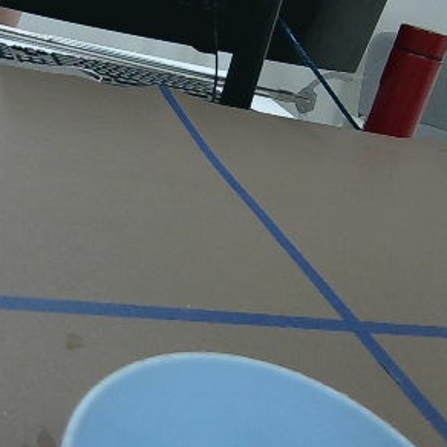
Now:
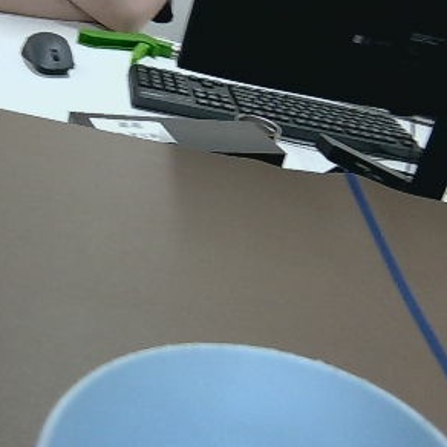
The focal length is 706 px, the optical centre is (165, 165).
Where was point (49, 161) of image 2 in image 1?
out of view
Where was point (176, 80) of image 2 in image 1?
[0, 48]
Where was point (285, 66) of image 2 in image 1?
[102, 6]
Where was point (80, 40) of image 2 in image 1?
out of view
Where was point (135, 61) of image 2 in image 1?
out of view
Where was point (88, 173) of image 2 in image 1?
out of view
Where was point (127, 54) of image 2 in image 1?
out of view
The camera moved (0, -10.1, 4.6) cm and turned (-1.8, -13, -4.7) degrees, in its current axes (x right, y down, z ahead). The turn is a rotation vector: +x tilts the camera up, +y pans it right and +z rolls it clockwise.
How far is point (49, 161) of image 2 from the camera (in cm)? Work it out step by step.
Match in image 1: out of view, so can't triangulate
Depth ≈ 54.7 cm
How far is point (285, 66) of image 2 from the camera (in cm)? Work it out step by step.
Match in image 1: (102, 6)
Lens distortion: small
With the camera's turn undone = (102, 6) rotated by (1.8, 13, 4.7) degrees = (277, -17)
Parallax in y = -17 - 66 = -83 px
Pixels from centre = -17 - 165 = -182 px
Depth = (focal length × move down - pixels from centre × move ahead) / parallax = (706 × (-10.1) - (-182) × 4.6) / (-83) = (-7130.6 - (-837.2)) / (-83) = -6293.4 / (-83) = 75.8 cm
